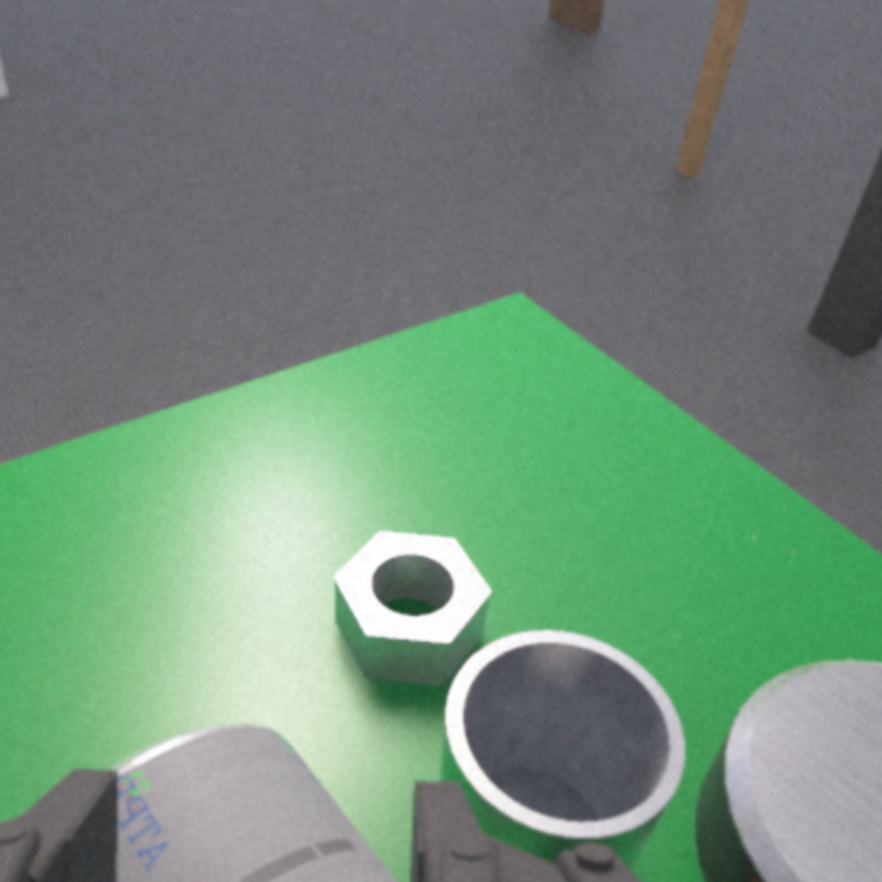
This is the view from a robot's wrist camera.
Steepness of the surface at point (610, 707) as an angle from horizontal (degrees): 89
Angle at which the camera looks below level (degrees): 39
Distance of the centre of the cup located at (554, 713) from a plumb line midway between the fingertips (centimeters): 7
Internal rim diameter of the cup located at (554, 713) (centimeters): 4
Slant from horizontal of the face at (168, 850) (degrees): 6
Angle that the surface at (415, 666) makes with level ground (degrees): 90
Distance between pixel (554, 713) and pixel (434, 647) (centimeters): 4
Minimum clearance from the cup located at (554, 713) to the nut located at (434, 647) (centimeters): 3
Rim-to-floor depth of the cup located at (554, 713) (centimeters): 5
